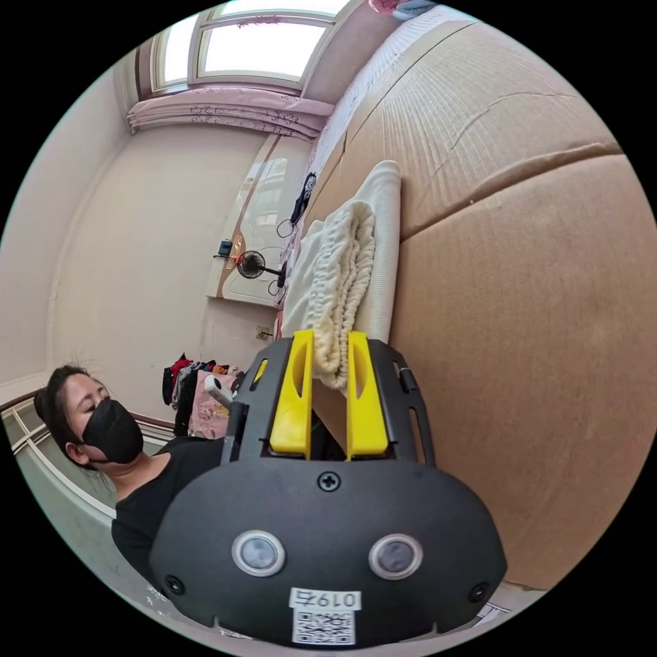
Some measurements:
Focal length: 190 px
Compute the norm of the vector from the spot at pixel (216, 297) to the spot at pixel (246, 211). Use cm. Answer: roughly 124.4 cm
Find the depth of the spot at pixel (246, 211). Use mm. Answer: roughly 2132 mm
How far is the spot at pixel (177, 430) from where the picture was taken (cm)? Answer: roughly 164.8 cm
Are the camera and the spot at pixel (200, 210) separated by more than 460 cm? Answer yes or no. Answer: no
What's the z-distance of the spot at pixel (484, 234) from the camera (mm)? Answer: roughly 151 mm
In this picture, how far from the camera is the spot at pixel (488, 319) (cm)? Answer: roughly 14.9 cm
